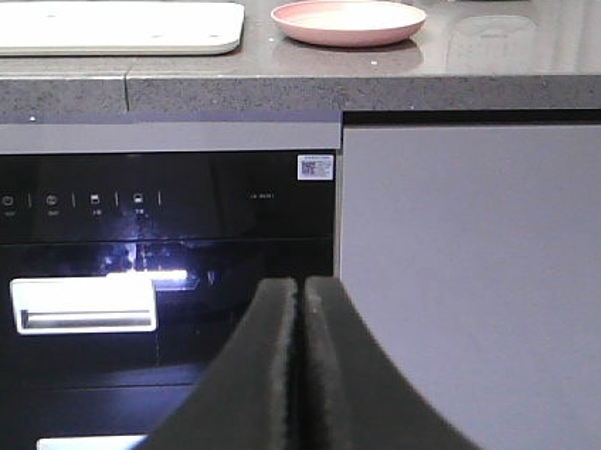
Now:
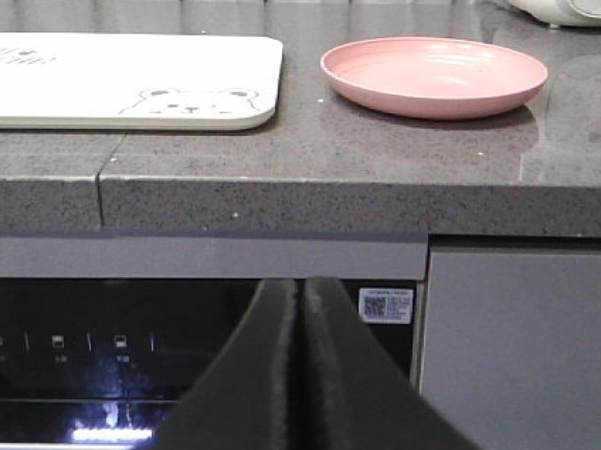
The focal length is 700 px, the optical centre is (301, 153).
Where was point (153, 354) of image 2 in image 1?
[161, 207]
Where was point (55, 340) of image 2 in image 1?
[93, 198]
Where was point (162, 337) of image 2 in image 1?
[166, 193]
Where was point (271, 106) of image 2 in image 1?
[236, 39]
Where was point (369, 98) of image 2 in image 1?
[301, 32]
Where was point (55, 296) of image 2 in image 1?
[94, 165]
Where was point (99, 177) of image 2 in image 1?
[126, 77]
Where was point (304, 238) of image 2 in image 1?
[259, 119]
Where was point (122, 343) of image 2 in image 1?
[139, 199]
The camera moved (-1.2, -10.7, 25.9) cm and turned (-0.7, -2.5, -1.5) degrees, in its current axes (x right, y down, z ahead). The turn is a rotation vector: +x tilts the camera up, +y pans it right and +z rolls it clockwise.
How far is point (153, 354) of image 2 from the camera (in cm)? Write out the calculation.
In image 1: (161, 207)
Lens distortion: small
Without the rotation = (161, 207) rotated by (0.7, 2.5, 1.5) degrees = (191, 195)
Disparity in y = 195 - 354 = -159 px
Pixels from centre = 195 - 153 = 42 px
Depth = (focal length * move down - pixels from centre * move ahead) / disparity = (700 * (-10.7) - 42 * 25.9) / (-159) = (-7490 - 1087.8) / (-159) = -8577.8 / (-159) = 53.9 cm
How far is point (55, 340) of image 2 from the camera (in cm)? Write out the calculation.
In image 1: (93, 198)
Lens distortion: small
Without the rotation = (93, 198) rotated by (0.7, 2.5, 1.5) degrees = (125, 184)
Disparity in y = 184 - 340 = -156 px
Pixels from centre = 184 - 153 = 31 px
Depth = (focal length * move down - pixels from centre * move ahead) / disparity = (700 * (-10.7) - 31 * 25.9) / (-156) = (-7490 - 802.9) / (-156) = -8292.9 / (-156) = 53.2 cm
